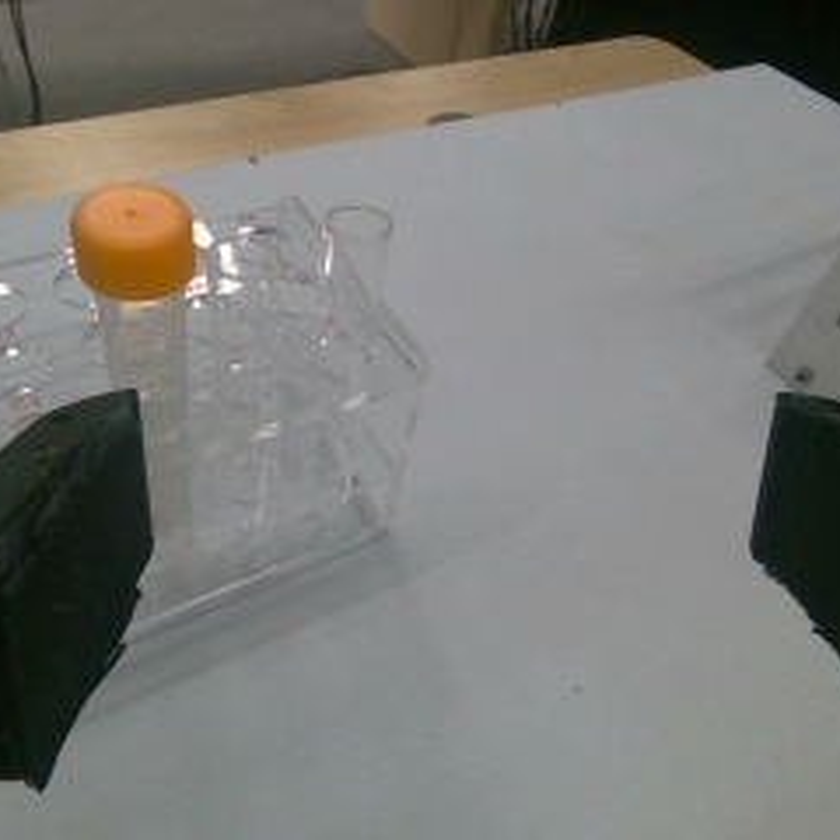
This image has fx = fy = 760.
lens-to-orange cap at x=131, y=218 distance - 0.13 metres
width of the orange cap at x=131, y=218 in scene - 0.02 metres
